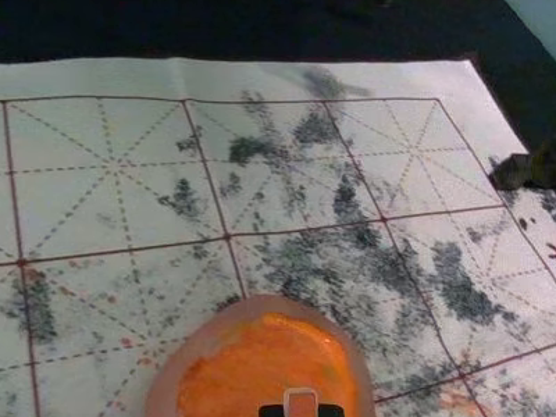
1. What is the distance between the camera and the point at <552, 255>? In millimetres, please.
348 millimetres
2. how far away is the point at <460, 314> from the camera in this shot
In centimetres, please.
29.9 centimetres
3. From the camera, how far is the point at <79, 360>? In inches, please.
8.9 inches
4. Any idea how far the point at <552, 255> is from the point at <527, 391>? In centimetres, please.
10.9 centimetres
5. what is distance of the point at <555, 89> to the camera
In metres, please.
0.471 metres
